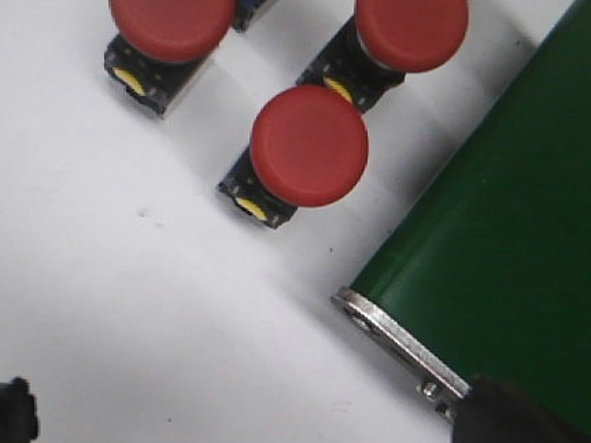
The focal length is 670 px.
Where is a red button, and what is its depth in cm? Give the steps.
Pixel: (174, 15)
Opposite edges: (114, 18), (231, 18)
Size in pixels = 231 - 114 = 117 px
Physical size ≈ 3.5 cm
Distance from the camera = focal length · physical size / size in pixels = 670 · 3.5 / 117 = 20.0 cm
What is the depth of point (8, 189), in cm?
26.5
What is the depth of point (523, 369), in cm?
22.8
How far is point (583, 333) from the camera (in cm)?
23.3
